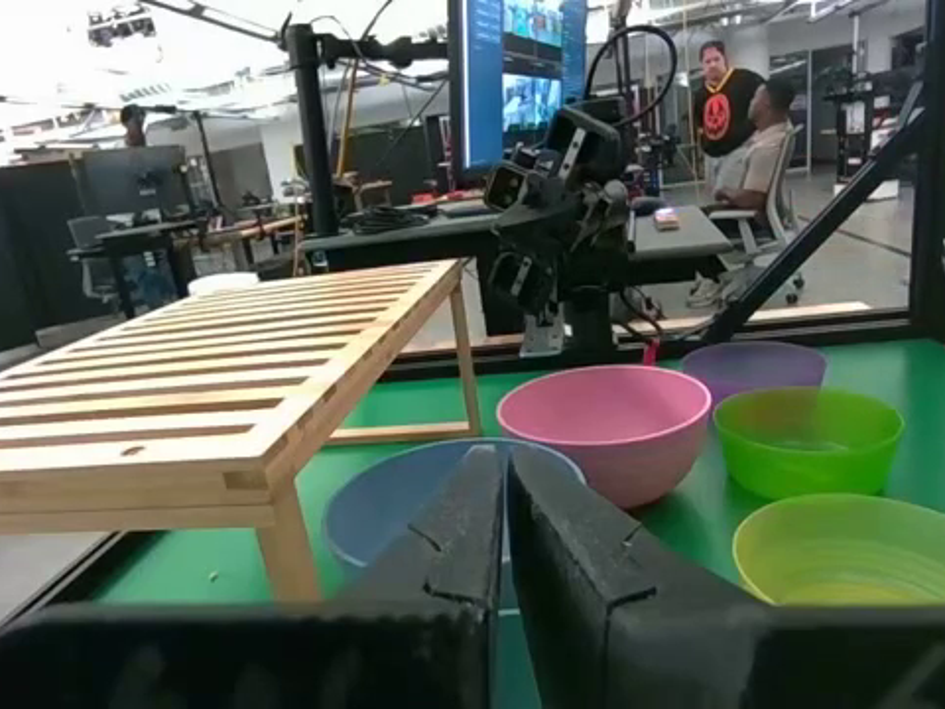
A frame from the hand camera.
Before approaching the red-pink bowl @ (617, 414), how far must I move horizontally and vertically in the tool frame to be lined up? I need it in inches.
Right 5.2 inches and down 6.6 inches.

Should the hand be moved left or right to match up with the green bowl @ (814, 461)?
Right.

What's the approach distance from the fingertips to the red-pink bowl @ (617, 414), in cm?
38.6 centimeters.

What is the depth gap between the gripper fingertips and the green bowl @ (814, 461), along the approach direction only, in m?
0.257 meters.

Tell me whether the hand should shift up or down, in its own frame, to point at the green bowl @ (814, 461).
Down.

